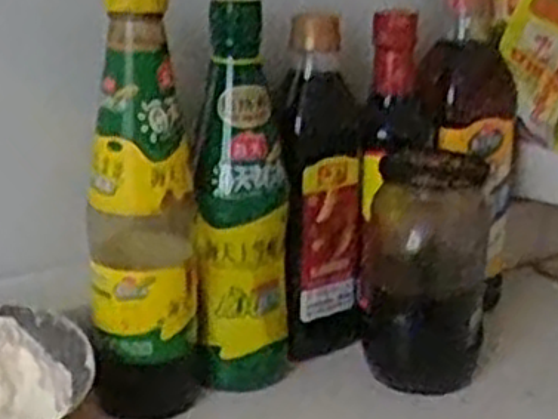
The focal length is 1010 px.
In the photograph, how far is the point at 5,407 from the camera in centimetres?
60.0

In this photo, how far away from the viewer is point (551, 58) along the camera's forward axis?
0.757 meters

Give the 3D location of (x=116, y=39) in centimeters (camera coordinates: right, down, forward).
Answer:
(-9.8, -10.2, 60.4)

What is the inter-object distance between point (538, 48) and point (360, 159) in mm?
163

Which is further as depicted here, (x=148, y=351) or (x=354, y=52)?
(x=354, y=52)

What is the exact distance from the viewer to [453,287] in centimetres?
70.6

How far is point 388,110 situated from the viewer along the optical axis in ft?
2.406

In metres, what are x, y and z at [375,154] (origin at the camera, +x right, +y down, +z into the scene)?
(0.068, -0.039, 0.723)

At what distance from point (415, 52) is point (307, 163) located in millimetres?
135

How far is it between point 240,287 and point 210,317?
29 mm

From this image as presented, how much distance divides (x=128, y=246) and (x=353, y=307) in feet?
0.588

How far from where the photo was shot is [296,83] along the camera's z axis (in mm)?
697

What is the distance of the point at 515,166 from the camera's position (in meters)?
0.832

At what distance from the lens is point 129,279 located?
0.627 metres

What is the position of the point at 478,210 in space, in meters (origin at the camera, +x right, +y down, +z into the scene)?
(0.134, 0.001, 0.684)

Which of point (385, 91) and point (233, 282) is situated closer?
point (233, 282)

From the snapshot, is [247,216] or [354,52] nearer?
[247,216]

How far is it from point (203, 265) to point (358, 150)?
14.7 cm

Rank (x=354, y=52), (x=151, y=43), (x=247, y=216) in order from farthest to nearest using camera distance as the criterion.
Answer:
(x=354, y=52), (x=247, y=216), (x=151, y=43)

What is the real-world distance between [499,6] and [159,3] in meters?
0.295

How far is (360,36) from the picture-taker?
747 millimetres

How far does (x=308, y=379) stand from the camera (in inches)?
28.49

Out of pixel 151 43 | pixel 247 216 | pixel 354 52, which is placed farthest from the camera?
pixel 354 52
